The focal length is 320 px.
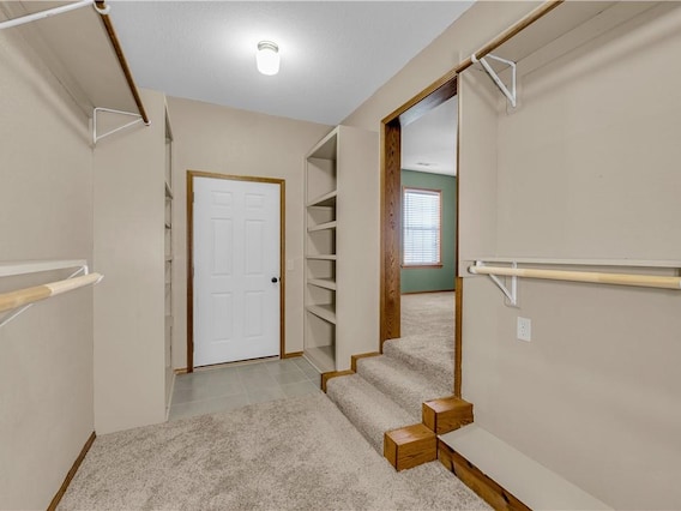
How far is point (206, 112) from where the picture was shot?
341 cm

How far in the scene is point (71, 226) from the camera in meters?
1.80

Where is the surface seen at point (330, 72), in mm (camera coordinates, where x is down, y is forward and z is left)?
(-1609, 2828, 88)

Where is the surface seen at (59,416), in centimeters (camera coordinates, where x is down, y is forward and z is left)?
(81, 163, 141)

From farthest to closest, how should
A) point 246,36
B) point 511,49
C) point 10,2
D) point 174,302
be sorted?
point 174,302 → point 246,36 → point 511,49 → point 10,2

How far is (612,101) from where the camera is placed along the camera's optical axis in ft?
4.51

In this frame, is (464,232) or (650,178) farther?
(464,232)

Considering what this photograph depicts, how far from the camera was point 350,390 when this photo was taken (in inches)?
99.2

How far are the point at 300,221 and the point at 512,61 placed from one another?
2636mm

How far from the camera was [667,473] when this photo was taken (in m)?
1.18

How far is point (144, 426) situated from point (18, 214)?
1.68 meters

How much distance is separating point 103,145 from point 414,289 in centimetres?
556

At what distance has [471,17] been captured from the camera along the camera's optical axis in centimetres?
206

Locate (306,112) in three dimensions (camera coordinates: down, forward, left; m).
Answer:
(-1.61, 3.62, 0.38)

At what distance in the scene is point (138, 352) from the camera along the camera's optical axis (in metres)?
2.25

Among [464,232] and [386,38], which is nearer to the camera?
[464,232]

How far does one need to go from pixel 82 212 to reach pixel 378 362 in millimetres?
2361

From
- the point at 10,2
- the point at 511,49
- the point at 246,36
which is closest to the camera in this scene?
the point at 10,2

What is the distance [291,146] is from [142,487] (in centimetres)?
329

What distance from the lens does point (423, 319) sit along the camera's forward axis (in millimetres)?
3947

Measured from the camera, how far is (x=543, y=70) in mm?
1642

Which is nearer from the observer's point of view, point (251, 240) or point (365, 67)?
point (365, 67)

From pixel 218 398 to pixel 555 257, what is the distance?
8.81 ft
